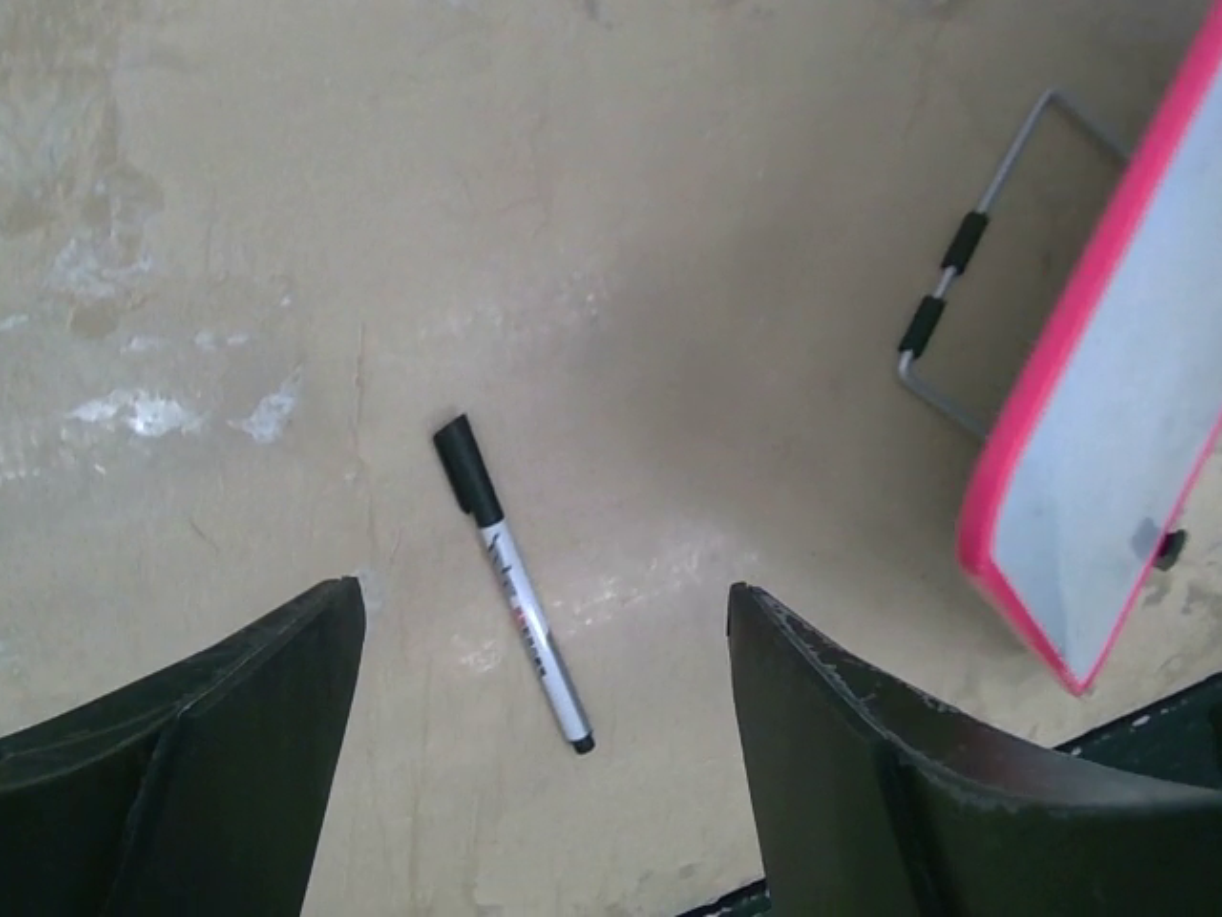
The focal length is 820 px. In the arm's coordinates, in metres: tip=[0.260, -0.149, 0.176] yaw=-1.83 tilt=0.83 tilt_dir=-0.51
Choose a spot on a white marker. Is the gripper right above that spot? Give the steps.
White marker: pixel (457, 444)
Going straight down, the gripper lands at: (438, 510)
Error right in the picture ~ 0.006 m
Error up in the picture ~ 0.024 m
Picture right, in the arm's axes = (cos(yaw), sin(yaw)) = (cos(-1.83), sin(-1.83)) = (-0.256, -0.967)
Picture up, in the arm's axes = (-sin(yaw), cos(yaw)) = (0.967, -0.256)
Move = error right * picture right + error up * picture up = 0.006 * (-0.256, -0.967) + 0.024 * (0.967, -0.256) = (0.022, -0.012) m
Target = tip + move = (0.260, -0.149) + (0.022, -0.012) = (0.282, -0.161) m
Distance to move = sqrt(0.022**2 + (-0.012)**2) = 0.025 m
Lined up (within 0.02 m)? 0.025 >= 0.02, so no
